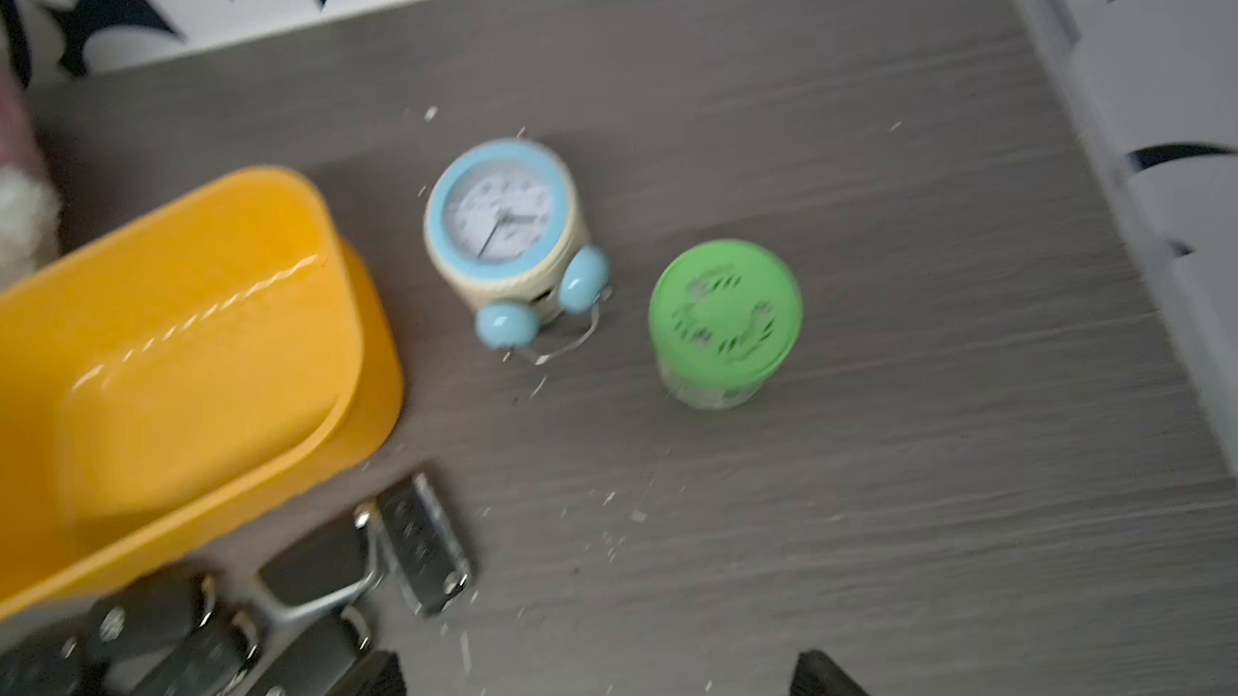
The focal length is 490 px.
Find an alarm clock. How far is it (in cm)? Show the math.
Position in the image: (513, 253)
Endpoints: (449, 284), (583, 219)
Size in pixels = √((583 − 449)² + (284 − 219)²) = 149 px
Actual size ≈ 7.6 cm
Depth = focal length × actual size / size in pixels = 490 × 7.6 / 149 = 25.0 cm
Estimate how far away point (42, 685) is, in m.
0.266
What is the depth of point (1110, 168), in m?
0.288
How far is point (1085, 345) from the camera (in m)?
0.255
